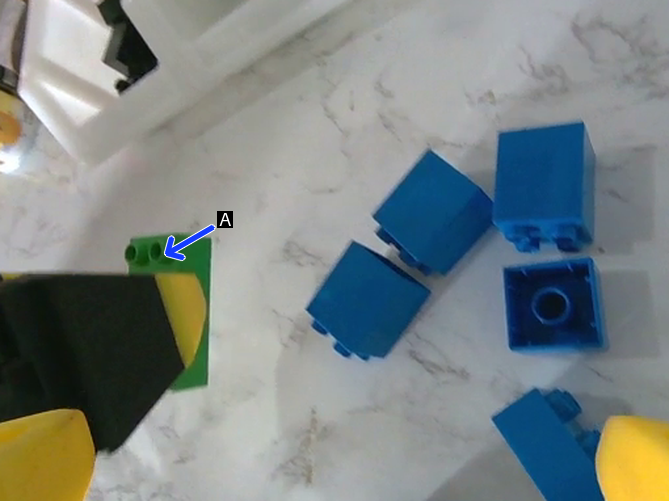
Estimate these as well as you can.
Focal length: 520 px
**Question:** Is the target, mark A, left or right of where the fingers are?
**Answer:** left

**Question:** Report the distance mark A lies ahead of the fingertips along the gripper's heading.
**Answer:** 11.9 cm

